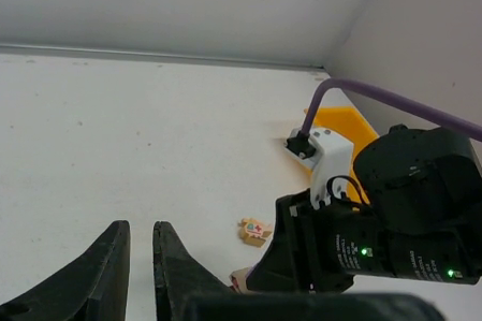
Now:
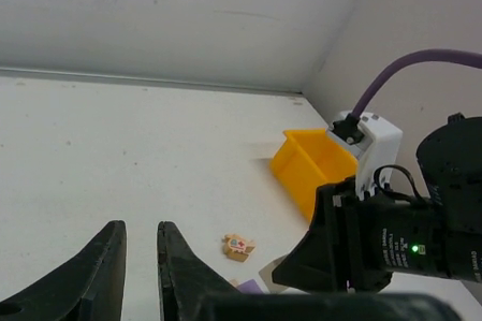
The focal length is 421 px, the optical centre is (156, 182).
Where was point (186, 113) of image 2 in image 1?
[202, 90]
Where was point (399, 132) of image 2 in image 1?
moved
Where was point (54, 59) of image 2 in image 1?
[64, 35]
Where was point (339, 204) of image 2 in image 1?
moved
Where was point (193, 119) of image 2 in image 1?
[209, 97]
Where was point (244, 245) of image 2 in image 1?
[261, 229]
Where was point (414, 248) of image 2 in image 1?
moved
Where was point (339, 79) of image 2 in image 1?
[364, 53]
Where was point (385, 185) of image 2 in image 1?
moved
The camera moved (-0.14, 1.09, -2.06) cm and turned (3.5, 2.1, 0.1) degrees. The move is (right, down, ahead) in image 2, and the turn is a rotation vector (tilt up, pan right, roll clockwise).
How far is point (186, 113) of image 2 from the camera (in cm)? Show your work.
Match in image 1: (202, 90)
Lens distortion: small
With the camera's turn undone = (202, 90) rotated by (-3.5, -2.1, -0.1) degrees = (186, 117)
Disparity in y = 117 - 113 = 4 px, too small to triangulate
Depth ≈ 78.6 cm
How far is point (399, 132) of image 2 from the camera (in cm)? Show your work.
Match in image 1: it moved, so can't triangulate
Depth ≈ 32.4 cm
